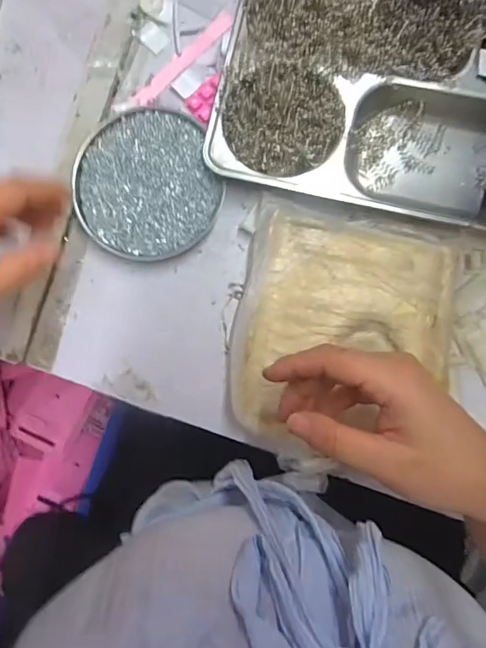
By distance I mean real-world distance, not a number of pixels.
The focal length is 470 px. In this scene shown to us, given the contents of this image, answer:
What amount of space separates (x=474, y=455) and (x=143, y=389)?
10.12 inches

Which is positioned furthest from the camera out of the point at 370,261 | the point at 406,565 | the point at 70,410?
the point at 70,410

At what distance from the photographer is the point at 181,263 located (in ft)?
1.368

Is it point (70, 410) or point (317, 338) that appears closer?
point (317, 338)

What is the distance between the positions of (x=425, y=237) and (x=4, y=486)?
0.904 metres

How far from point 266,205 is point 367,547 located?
243 millimetres

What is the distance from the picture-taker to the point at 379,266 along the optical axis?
0.385 meters

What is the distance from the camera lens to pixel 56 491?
87.9 cm

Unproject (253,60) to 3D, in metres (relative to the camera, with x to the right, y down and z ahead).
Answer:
(0.008, -0.221, 0.356)

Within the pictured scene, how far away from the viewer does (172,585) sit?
0.291m

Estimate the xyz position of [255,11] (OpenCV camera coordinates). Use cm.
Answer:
(1.1, -26.3, 35.1)

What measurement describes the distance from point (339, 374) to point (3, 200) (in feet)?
0.726

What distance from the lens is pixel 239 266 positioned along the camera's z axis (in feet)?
1.362

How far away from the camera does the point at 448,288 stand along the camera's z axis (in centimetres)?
37.5

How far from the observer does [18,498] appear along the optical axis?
2.910 feet

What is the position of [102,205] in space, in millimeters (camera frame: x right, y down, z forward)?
(-126, -107, 391)

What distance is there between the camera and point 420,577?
328mm

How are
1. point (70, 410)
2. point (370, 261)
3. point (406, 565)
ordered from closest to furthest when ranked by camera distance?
point (406, 565) → point (370, 261) → point (70, 410)

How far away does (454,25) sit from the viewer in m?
0.361

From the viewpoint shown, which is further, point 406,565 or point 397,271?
point 397,271

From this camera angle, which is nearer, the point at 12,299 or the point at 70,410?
the point at 12,299

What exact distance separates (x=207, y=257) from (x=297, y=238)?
0.276 ft

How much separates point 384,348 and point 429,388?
0.117m
